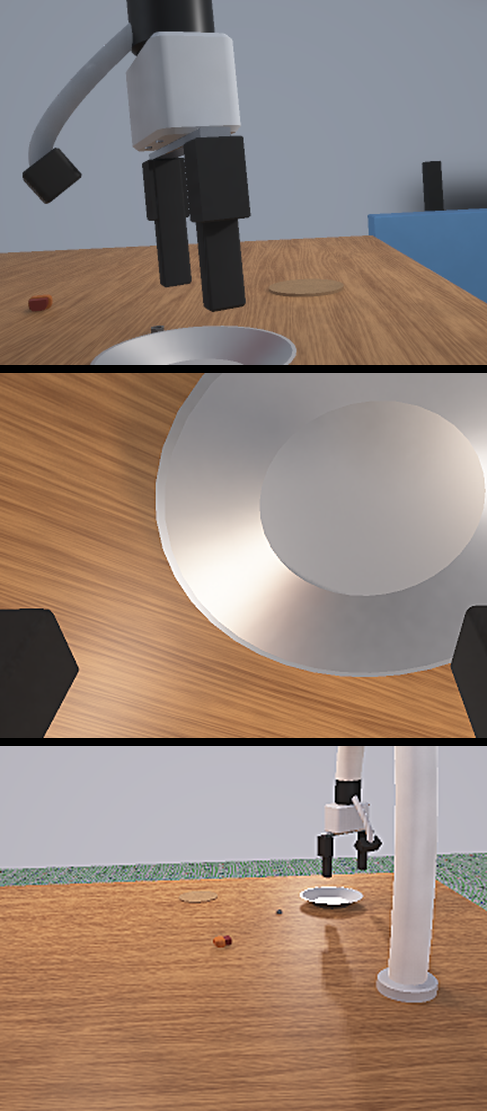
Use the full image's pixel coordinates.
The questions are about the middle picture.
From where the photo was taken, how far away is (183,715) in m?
0.260

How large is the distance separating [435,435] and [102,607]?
0.163 m

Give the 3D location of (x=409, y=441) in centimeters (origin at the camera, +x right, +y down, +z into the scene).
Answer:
(5.6, -3.8, 13.8)

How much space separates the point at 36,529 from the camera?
0.620 feet

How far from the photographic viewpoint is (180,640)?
0.721ft

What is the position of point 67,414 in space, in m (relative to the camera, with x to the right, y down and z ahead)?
(-0.059, -0.048, 0.156)

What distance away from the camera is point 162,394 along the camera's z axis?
0.147 meters

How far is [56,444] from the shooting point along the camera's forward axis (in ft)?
0.538

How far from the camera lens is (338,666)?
0.611ft

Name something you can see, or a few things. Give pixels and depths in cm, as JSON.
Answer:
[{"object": "plate", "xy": [382, 478], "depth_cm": 14.8}]

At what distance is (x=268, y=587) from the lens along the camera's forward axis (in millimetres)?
179

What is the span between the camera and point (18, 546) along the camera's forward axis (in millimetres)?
196

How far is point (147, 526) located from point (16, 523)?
0.174 ft

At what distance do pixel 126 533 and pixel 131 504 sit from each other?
0.015m
